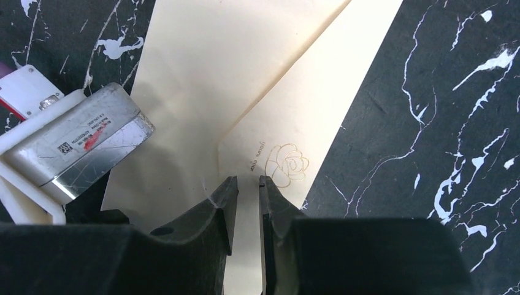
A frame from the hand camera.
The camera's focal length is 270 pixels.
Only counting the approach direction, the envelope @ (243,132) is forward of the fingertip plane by 0.02 m.
